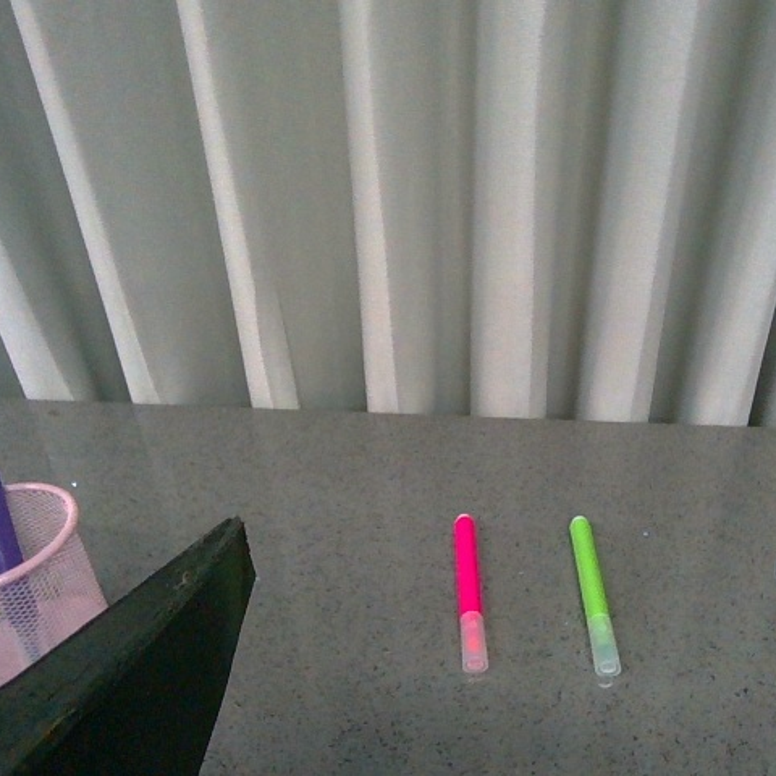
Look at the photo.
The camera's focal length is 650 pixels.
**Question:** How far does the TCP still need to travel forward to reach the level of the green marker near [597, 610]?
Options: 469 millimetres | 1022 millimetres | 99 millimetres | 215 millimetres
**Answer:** 215 millimetres

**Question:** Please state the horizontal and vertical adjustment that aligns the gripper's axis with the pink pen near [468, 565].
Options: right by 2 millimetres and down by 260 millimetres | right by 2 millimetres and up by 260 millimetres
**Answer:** right by 2 millimetres and down by 260 millimetres

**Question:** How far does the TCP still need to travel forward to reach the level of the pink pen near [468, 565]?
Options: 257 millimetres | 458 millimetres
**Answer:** 257 millimetres

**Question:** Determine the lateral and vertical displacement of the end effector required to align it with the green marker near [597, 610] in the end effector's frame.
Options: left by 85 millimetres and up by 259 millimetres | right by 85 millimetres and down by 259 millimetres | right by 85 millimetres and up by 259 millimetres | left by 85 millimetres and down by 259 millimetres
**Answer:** right by 85 millimetres and down by 259 millimetres

